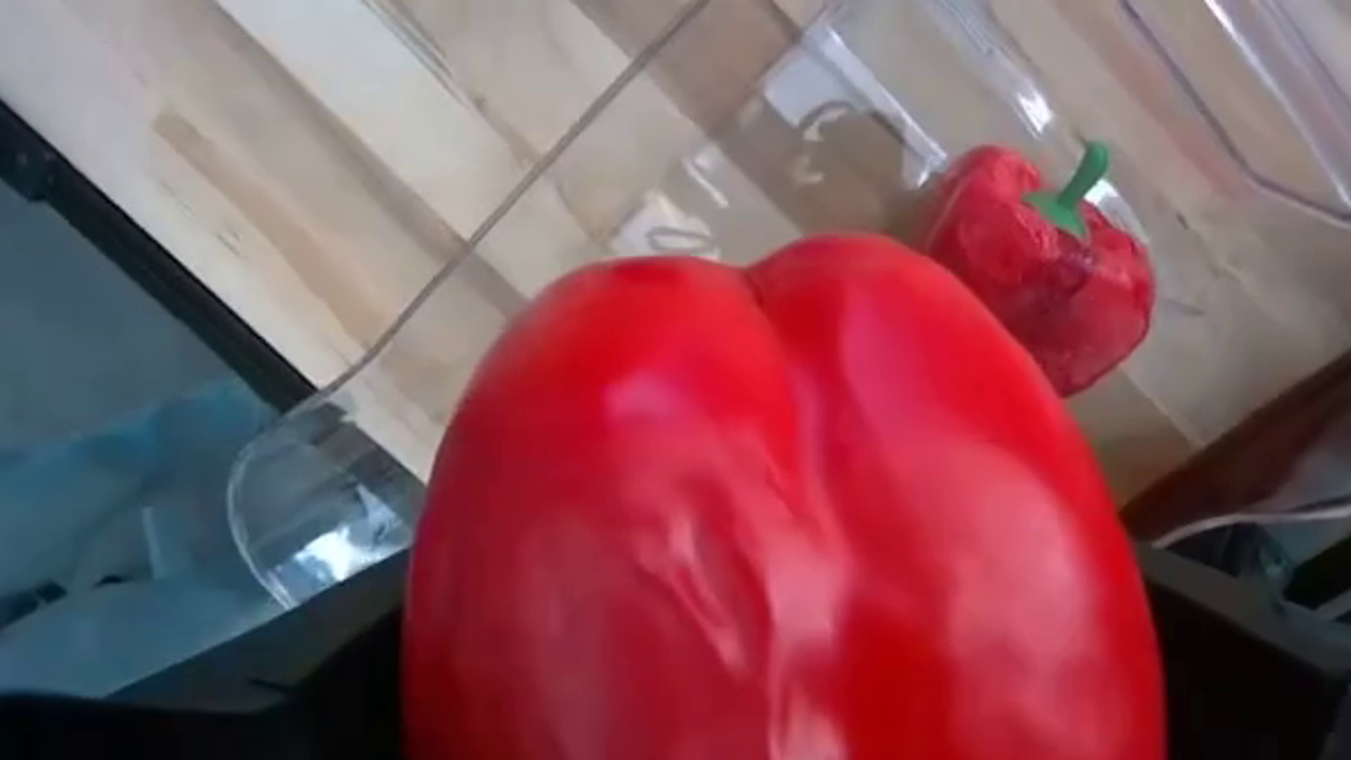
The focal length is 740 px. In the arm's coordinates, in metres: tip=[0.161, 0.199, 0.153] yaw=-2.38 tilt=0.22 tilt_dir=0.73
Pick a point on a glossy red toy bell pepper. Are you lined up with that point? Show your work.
Glossy red toy bell pepper: at (786, 527)
Where the gripper would land: (838, 308)
Gap right in the picture ≈ 0.006 m (measured parallel to the ground, though from here the point appears left of the landing spot)
Gap up in the picture ≈ 0.023 m (measured parallel to the ground, though from here the point appears below the landing spot)
Picture right, in the arm's axes = (cos(yaw), sin(yaw)) = (cos(-2.38), sin(-2.38)) = (-0.724, -0.690)
Picture up, in the arm's axes = (-sin(yaw), cos(yaw)) = (0.690, -0.724)
Move = gap right * picture right + gap up * picture up = 0.006 * (-0.724, -0.690) + 0.023 * (0.690, -0.724) = (0.012, -0.021) m
New position = tip + move = (0.161, 0.199) + (0.012, -0.021) = (0.173, 0.178) m
Length of the move = sqrt(0.012^2 + (-0.021)^2) = 0.024 m
Lined up (within 0.02 m)? 0.024 >= 0.02, so no
